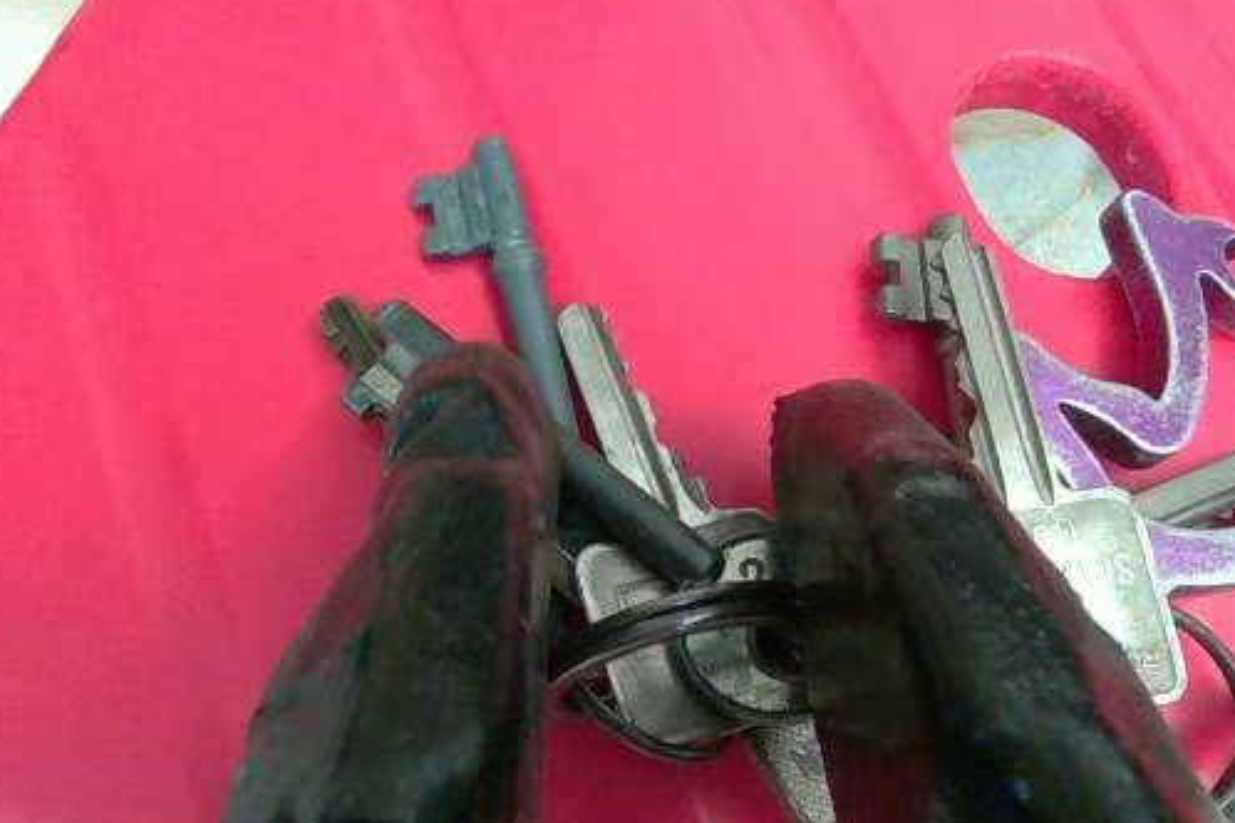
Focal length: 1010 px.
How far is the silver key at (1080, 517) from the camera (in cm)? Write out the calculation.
Physical size ≈ 5.9 cm
Endpoints: (911, 241), (1183, 685)
Size in pixels = sqrt((1183 - 911)^2 + (685 - 241)^2) = 521 px
Depth = focal length * physical size / size in pixels = 1010 * 5.9 / 521 = 11.4 cm
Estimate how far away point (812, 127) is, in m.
0.137
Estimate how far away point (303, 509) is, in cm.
11.0
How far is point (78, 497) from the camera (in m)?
0.107
